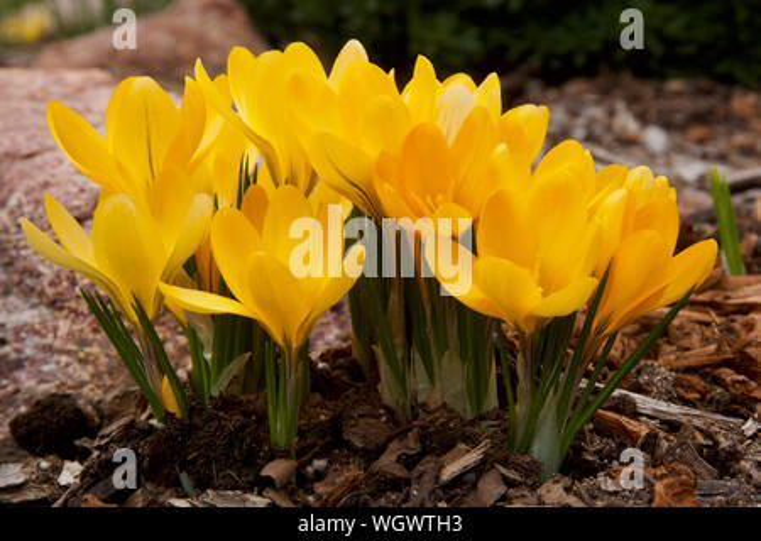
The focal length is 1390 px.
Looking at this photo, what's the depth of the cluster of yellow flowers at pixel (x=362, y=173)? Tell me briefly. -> Estimated at 16.6 inches.
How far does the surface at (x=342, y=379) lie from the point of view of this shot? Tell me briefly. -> Roughly 20.1 inches from the viewpoint.
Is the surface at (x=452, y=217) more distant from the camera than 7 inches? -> Yes.
